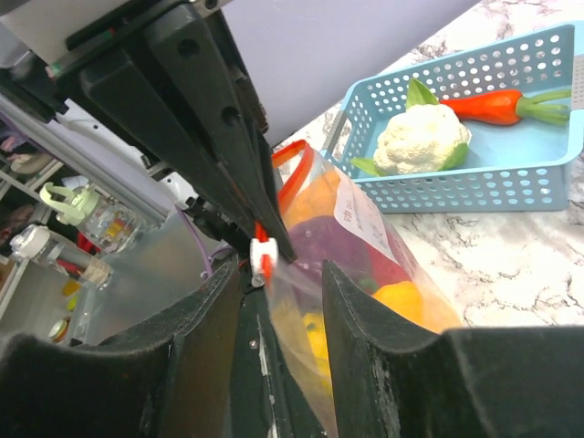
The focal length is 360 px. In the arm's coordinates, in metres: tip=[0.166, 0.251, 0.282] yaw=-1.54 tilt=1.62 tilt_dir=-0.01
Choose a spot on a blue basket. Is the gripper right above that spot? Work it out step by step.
Blue basket: pixel (516, 169)
Spot straight below the gripper: (447, 419)
Gap right in the image ≈ 0.137 m
Gap up in the image ≈ 0.169 m
Image right, in the arm's axes = (cos(yaw), sin(yaw)) = (cos(-1.54), sin(-1.54)) = (0.031, -1.000)
Image up, in the arm's axes = (-sin(yaw), cos(yaw)) = (1.000, 0.031)
Move = gap right × image right + gap up × image up = 0.137 × (0.031, -1.000) + 0.169 × (1.000, 0.031) = (0.173, -0.132) m
New position = tip + move = (0.166, 0.251) + (0.173, -0.132) = (0.339, 0.119) m
Distance to move = √(0.173² + (-0.132)²) = 0.218 m
Lined up (within 0.02 m)? 0.218 ≥ 0.02, so no
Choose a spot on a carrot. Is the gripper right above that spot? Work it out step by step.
Carrot: pixel (502, 107)
Spot straight below the gripper: (447, 419)
Gap right in the image ≈ 0.175 m
Gap up in the image ≈ 0.313 m
Image right, in the arm's axes = (cos(yaw), sin(yaw)) = (cos(-1.54), sin(-1.54)) = (0.031, -1.000)
Image up, in the arm's axes = (-sin(yaw), cos(yaw)) = (1.000, 0.031)
Move = gap right × image right + gap up × image up = 0.175 × (0.031, -1.000) + 0.313 × (1.000, 0.031) = (0.318, -0.165) m
New position = tip + move = (0.166, 0.251) + (0.318, -0.165) = (0.484, 0.086) m
Distance to move = √(0.318² + (-0.165)²) = 0.358 m
Lined up (within 0.02 m)? 0.358 ≥ 0.02, so no
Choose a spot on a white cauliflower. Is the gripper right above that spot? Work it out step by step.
White cauliflower: pixel (422, 136)
Spot straight below the gripper: (447, 419)
Gap right in the image ≈ 0.077 m (measured in the arm's xy plane; from this camera angle, the point appears left of the landing spot)
Gap up in the image ≈ 0.276 m
Image right, in the arm's axes = (cos(yaw), sin(yaw)) = (cos(-1.54), sin(-1.54)) = (0.031, -1.000)
Image up, in the arm's axes = (-sin(yaw), cos(yaw)) = (1.000, 0.031)
Move = gap right × image right + gap up × image up = 0.077 × (0.031, -1.000) + 0.276 × (1.000, 0.031) = (0.278, -0.068) m
New position = tip + move = (0.166, 0.251) + (0.278, -0.068) = (0.444, 0.183) m
Distance to move = √(0.278² + (-0.068)²) = 0.286 m
Lined up (within 0.02 m)? 0.286 ≥ 0.02, so no
